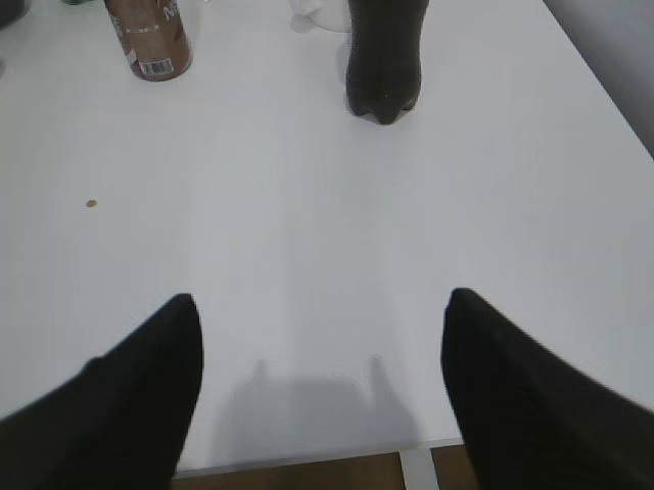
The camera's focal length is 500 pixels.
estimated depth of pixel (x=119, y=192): 360 millimeters
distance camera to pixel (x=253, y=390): 272 millimeters
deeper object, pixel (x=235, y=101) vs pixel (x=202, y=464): pixel (x=235, y=101)
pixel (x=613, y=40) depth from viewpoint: 459 millimeters
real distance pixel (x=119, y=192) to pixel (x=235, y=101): 122 millimeters
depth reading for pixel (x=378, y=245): 326 millimeters
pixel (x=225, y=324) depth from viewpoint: 295 millimeters
